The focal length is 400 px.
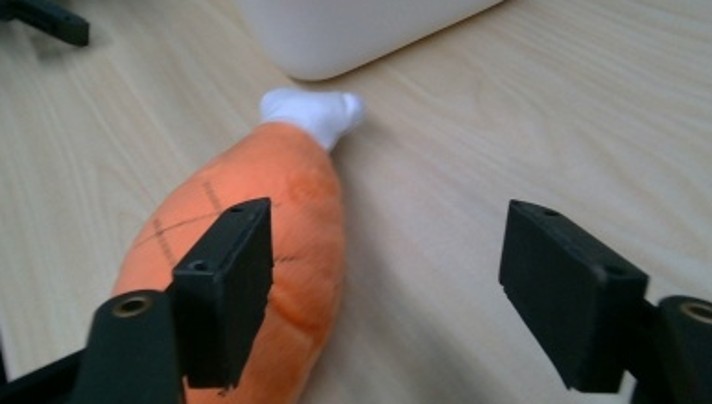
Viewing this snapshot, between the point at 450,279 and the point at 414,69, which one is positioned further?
the point at 414,69

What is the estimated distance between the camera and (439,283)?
159 mm

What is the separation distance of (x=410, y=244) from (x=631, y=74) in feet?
0.46

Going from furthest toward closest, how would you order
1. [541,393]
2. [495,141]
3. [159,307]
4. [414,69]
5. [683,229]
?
[414,69], [495,141], [683,229], [541,393], [159,307]

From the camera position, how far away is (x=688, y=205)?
15.9 cm

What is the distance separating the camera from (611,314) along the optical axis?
67mm

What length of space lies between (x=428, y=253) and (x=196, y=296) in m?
0.12

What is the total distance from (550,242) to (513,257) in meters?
0.02

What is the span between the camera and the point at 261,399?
0.384 feet

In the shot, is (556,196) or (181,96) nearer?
(556,196)

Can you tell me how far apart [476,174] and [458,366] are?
0.08 metres

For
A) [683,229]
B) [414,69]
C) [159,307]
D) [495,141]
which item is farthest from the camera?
[414,69]

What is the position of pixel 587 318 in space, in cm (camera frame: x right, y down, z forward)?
(4.0, 2.0, 6.9)

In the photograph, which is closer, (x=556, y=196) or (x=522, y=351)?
(x=522, y=351)

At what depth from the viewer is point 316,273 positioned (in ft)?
0.45

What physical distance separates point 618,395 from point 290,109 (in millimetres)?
156

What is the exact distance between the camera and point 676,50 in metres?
0.20

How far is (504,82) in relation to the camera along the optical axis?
207mm

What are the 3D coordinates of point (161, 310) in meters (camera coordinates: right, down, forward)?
(-0.030, 0.017, 0.061)

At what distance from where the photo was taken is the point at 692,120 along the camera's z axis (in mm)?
178

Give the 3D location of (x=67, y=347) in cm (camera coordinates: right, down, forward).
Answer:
(-12.3, 6.2, 16.8)

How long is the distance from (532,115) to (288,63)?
0.413ft

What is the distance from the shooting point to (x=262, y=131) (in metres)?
0.17
